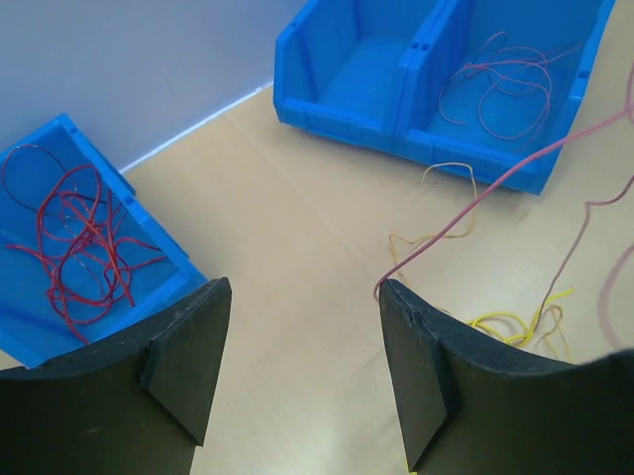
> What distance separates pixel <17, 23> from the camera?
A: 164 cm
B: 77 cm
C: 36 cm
C
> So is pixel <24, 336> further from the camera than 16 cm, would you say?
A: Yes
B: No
A
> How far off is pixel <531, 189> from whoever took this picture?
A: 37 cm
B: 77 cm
A
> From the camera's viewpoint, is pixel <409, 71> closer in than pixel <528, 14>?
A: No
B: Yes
B
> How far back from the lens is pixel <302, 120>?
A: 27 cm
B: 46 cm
B
